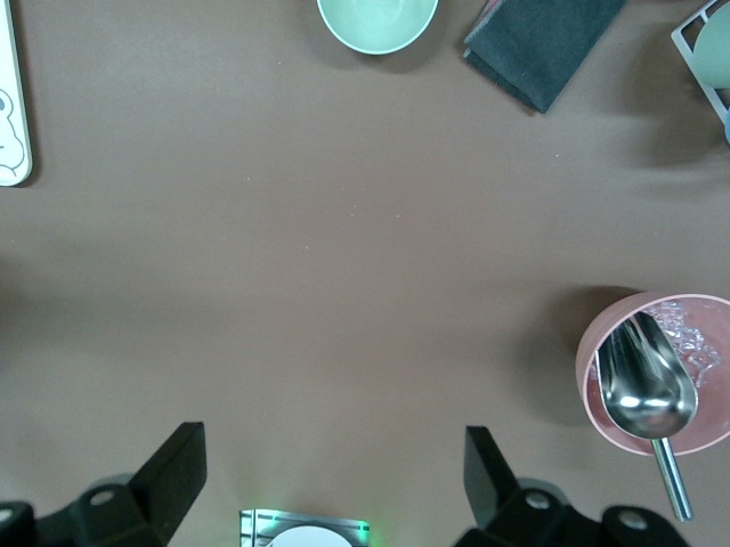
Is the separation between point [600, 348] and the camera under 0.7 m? yes
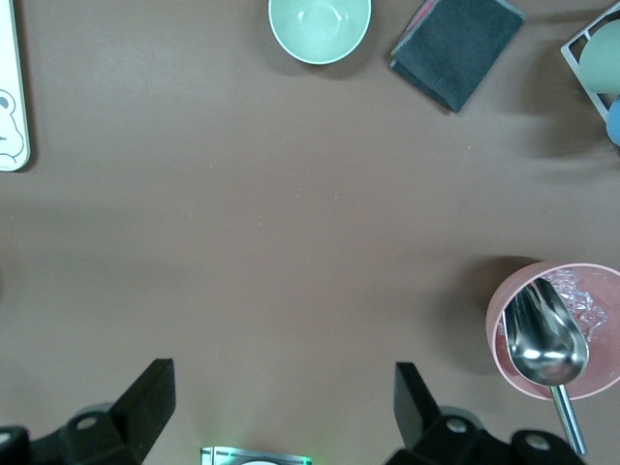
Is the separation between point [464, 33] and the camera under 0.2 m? no
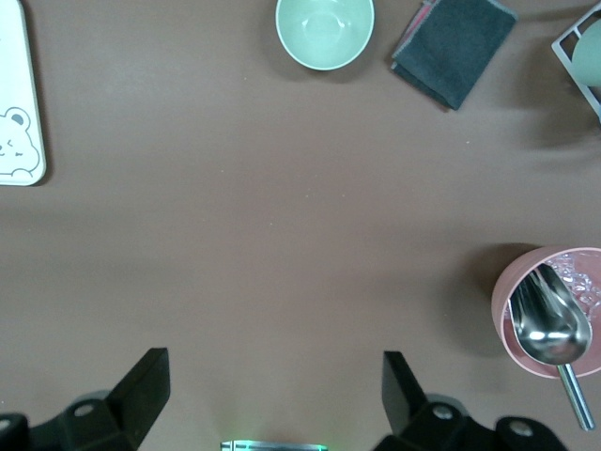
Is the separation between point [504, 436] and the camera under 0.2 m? yes
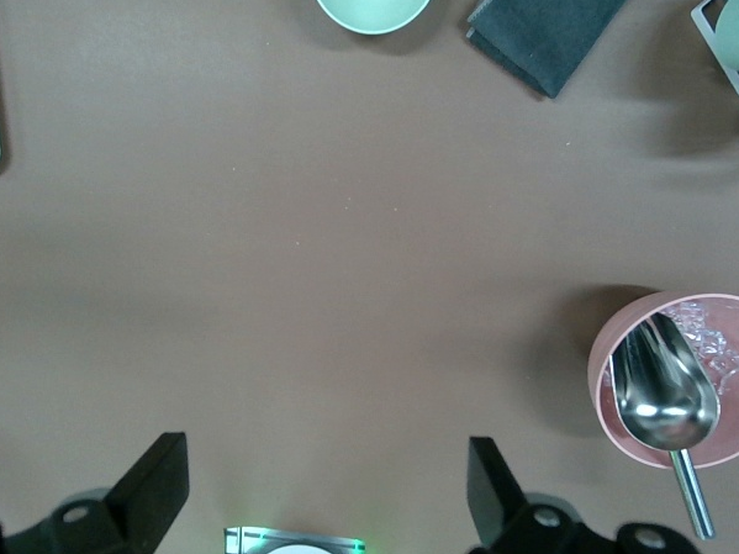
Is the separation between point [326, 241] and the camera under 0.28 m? no
